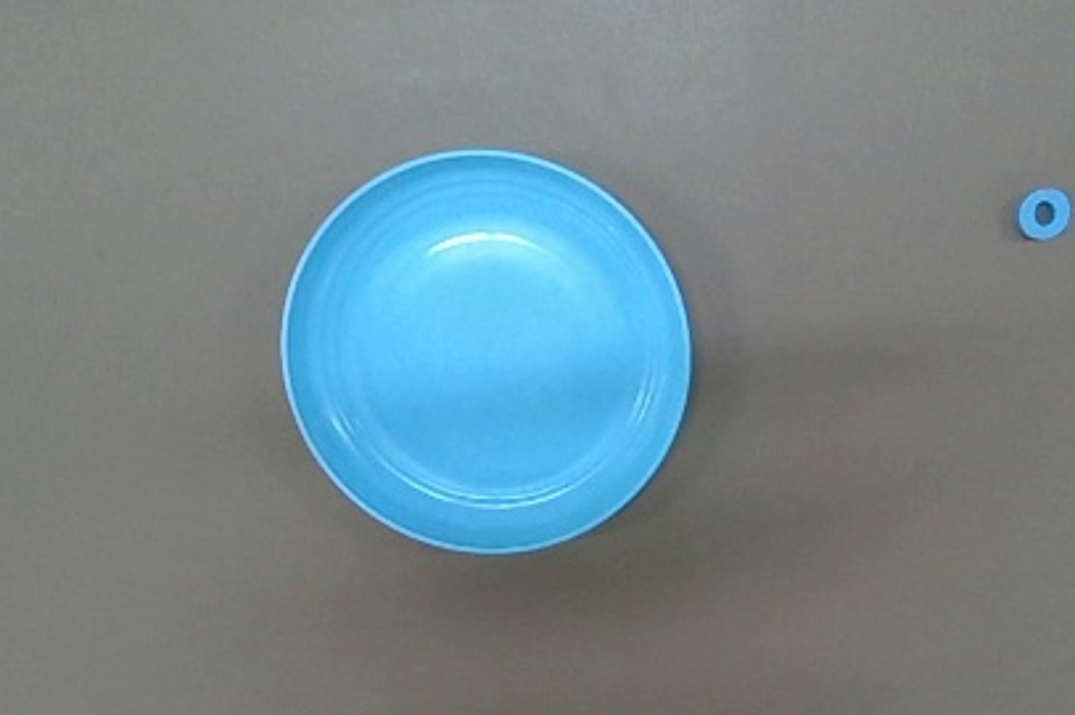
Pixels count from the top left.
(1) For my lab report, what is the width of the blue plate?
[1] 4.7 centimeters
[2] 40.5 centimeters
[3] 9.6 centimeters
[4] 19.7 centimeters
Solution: 4
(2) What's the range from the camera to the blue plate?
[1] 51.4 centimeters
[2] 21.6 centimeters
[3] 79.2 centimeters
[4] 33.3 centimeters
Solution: 1
